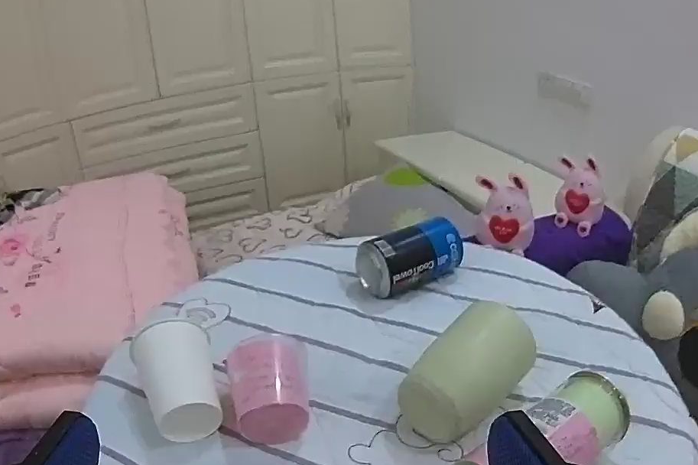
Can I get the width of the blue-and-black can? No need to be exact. 65 millimeters
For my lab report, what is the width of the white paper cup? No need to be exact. 58 millimeters
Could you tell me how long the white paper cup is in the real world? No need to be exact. 102 millimeters
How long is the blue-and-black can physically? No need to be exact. 123 millimeters
